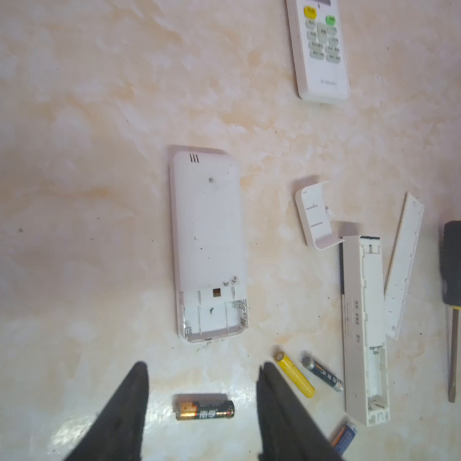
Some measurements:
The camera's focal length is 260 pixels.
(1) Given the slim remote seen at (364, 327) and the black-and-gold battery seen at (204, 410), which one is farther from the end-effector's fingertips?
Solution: The slim remote.
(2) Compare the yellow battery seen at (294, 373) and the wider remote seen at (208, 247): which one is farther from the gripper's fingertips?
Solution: The yellow battery.
